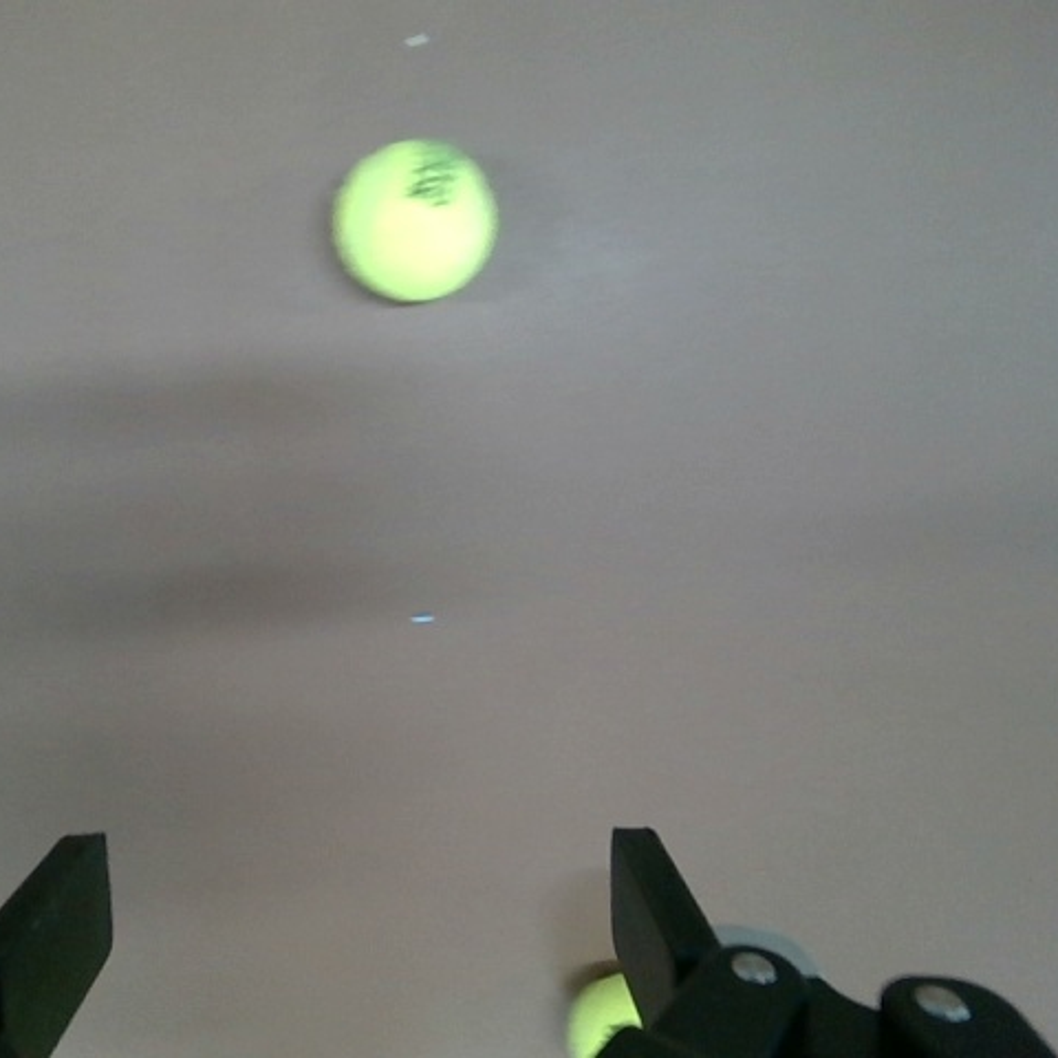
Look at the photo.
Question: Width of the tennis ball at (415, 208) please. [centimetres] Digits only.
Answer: 7.2

